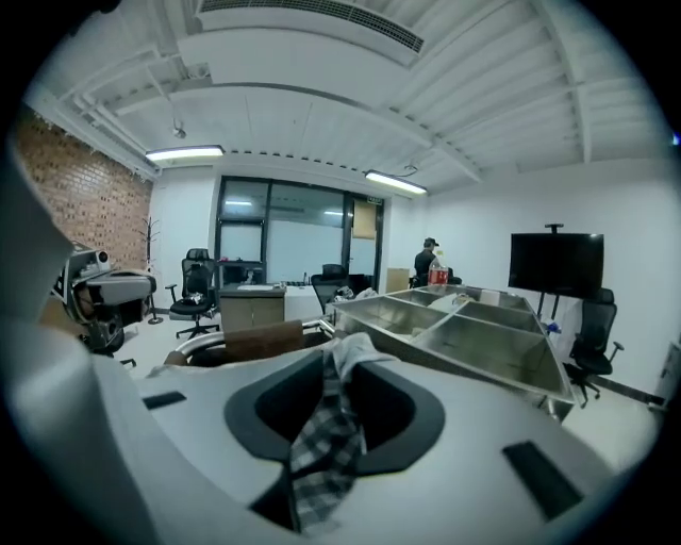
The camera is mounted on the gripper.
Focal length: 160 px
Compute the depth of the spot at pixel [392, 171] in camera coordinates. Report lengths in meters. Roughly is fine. 2.9
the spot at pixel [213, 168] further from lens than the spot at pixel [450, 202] No
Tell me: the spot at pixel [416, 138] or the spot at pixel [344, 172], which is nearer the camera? spot at pixel [416, 138]
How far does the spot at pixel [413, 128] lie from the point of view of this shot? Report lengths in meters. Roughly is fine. 1.5
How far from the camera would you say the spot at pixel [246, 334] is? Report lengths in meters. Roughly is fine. 0.3
